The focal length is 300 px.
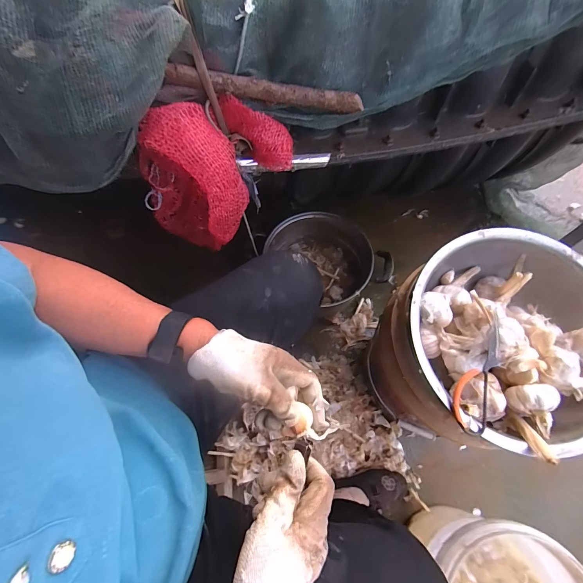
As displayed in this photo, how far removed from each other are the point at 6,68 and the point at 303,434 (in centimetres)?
51.5

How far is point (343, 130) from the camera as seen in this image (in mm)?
499

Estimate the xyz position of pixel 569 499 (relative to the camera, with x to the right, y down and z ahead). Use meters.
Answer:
(0.624, 0.466, 0.682)

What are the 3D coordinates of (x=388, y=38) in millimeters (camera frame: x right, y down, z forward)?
(131, -342, 411)

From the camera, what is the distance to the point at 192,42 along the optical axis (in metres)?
0.371

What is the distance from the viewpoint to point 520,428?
1.309 feet

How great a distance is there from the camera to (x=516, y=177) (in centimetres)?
88.3

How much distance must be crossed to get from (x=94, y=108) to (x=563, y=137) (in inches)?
33.84

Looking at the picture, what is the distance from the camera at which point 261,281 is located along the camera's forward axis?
417mm

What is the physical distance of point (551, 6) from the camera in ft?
1.331

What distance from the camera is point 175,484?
28.9 cm

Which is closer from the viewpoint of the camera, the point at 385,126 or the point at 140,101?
the point at 140,101

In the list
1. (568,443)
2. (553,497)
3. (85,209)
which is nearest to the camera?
(568,443)

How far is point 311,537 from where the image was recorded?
24.2 cm

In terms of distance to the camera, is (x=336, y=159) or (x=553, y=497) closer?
(x=336, y=159)

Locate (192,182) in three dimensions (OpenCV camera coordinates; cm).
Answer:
(-14.0, -15.4, 42.8)

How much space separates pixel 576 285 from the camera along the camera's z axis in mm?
461

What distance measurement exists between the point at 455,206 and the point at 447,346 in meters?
0.721

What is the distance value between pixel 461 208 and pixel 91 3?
1.021 m

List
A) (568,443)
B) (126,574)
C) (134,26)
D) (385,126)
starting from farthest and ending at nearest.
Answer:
(385,126)
(568,443)
(134,26)
(126,574)

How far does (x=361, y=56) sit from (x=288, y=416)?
0.478 meters

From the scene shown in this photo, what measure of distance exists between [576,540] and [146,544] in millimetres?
907

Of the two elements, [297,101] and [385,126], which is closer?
[297,101]
